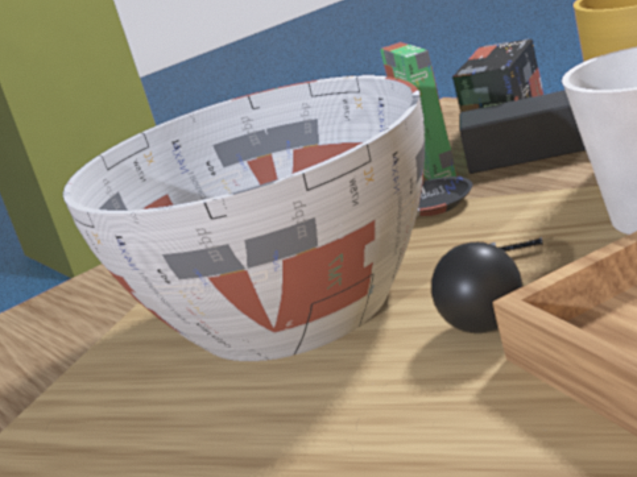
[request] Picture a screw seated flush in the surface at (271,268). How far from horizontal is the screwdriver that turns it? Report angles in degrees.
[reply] About 17 deg.
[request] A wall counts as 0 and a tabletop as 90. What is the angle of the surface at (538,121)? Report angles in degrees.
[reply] About 1 deg.
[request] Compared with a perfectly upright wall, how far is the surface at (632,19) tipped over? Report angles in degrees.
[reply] About 0 deg.
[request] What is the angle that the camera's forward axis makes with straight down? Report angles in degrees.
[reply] About 69 deg.
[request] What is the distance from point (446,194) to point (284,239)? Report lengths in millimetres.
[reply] About 225 millimeters.
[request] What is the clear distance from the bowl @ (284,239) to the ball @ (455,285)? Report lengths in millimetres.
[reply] About 24 millimeters.
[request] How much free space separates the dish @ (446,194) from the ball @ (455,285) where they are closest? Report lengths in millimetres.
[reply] About 124 millimeters.
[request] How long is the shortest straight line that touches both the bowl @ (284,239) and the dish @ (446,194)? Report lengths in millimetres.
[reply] About 42 millimeters.
